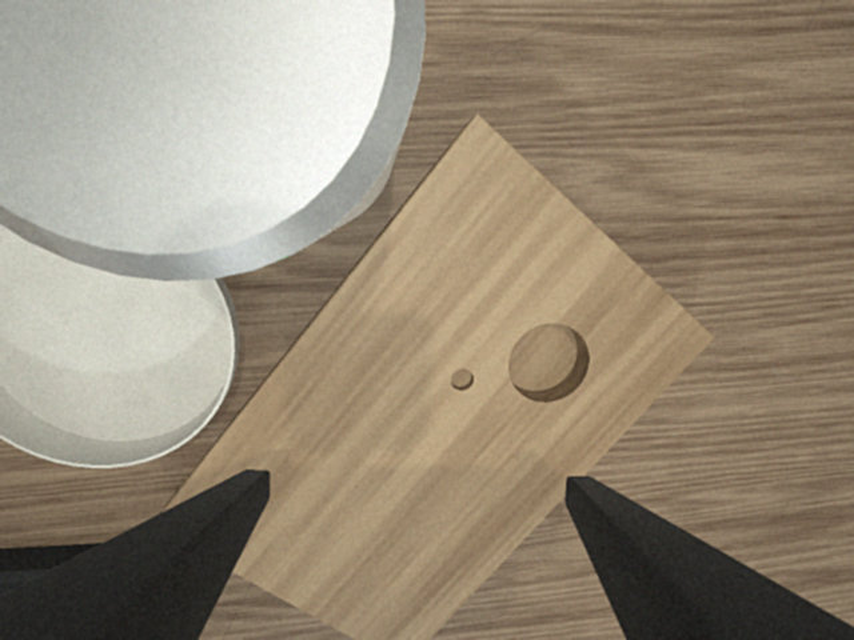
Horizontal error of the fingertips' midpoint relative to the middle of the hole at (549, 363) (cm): 5.8 cm
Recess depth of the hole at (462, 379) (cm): 0.4 cm
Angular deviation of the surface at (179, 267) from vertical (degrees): 45 degrees
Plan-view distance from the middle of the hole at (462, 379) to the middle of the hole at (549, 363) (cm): 3.5 cm
